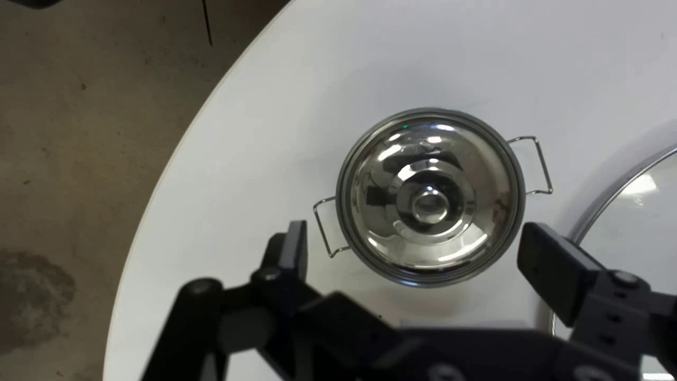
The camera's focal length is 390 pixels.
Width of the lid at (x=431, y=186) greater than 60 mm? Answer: Yes.
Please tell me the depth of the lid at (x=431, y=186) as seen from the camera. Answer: 201 mm.
